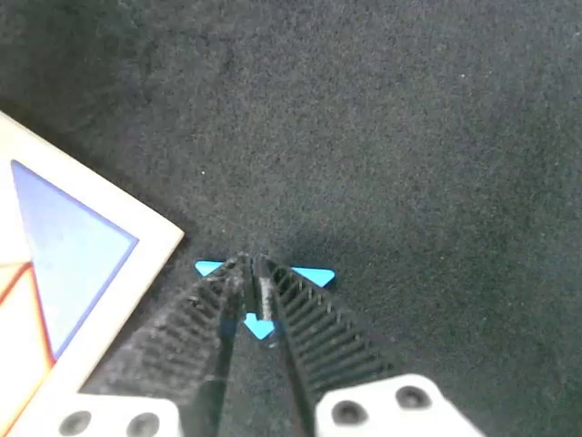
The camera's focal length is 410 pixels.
- the spot at 105,381 depth (centimetres): 8.3
- the spot at 79,96 to the spot at 33,76 straight line (centimetres): 1.7
- the spot at 33,76 camera depth (centimetres): 14.3
- measured depth of the spot at 79,96 (centimetres): 14.4
- the spot at 338,342 → the spot at 534,145 length (centimetres): 11.8
- the spot at 534,145 farther than the spot at 338,342 by (centimetres): 6.4
- the spot at 565,414 depth estimate (centimetres): 16.0
